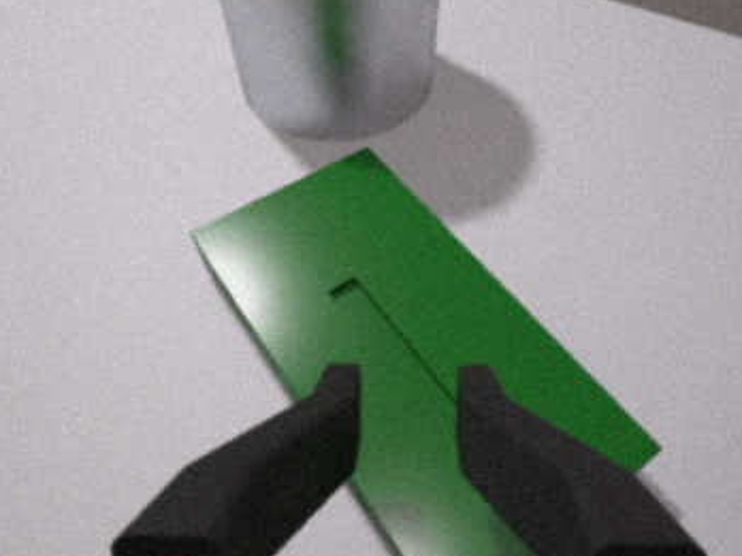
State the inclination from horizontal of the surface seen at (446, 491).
0°
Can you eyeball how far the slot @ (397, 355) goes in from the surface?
3 mm
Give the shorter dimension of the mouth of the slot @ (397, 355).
12 mm
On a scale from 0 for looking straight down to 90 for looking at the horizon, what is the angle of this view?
34°
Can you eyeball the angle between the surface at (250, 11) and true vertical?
0°
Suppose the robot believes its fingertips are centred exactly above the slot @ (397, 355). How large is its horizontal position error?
28 mm
